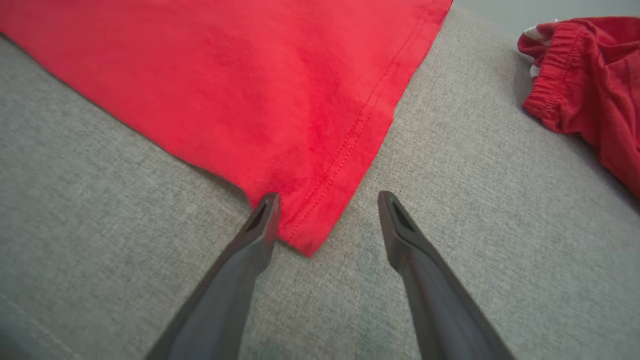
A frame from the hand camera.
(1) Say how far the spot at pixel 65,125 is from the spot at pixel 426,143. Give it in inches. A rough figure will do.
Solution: 7
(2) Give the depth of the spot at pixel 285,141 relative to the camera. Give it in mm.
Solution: 120
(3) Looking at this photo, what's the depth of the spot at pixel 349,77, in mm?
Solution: 145
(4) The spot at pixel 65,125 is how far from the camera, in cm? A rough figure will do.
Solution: 11
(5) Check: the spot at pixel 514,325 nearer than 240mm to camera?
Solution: Yep
